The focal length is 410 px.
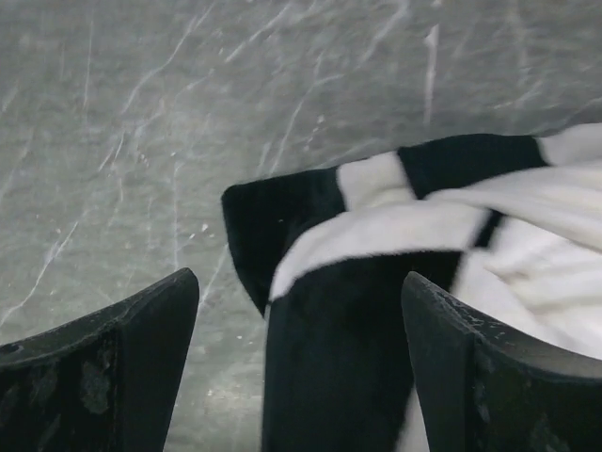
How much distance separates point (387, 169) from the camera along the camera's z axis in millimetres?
273

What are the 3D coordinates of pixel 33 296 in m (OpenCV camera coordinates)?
(-0.231, 0.061, 0.356)

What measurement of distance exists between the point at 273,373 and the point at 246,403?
0.168 meters

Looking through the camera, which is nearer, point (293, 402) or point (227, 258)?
point (293, 402)

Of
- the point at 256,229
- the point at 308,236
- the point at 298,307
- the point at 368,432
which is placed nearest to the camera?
the point at 368,432

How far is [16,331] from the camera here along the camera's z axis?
1.160 ft

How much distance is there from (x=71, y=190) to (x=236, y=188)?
0.144 metres

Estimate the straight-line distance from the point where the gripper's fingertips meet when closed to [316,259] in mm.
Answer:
71

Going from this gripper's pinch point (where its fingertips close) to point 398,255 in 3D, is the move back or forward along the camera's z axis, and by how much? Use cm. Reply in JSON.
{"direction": "forward", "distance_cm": 5.1}

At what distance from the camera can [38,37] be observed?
14.55 inches

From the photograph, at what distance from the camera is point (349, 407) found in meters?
0.188

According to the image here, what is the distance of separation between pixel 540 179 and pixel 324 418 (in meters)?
0.163

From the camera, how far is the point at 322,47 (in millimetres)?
380

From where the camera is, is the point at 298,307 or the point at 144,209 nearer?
the point at 298,307

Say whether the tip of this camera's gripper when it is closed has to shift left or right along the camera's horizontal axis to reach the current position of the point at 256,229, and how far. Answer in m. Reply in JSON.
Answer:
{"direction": "left", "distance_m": 0.038}

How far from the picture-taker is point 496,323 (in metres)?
0.093

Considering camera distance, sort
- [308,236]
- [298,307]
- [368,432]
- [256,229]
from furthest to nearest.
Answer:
[256,229] → [308,236] → [298,307] → [368,432]

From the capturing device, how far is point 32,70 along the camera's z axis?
1.206 feet

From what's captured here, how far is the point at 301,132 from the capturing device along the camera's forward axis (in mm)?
374

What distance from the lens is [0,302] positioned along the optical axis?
35.5 cm

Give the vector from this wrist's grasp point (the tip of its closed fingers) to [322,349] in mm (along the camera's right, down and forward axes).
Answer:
(11, 43, 50)

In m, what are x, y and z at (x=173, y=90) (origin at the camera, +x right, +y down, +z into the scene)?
(-0.115, -0.122, 0.371)

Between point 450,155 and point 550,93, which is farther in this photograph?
point 550,93

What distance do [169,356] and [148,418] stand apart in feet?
0.062

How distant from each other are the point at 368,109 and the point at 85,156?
0.849 ft

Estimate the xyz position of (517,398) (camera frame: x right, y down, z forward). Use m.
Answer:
(0.034, 0.027, 0.062)

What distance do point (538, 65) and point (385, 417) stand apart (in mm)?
376
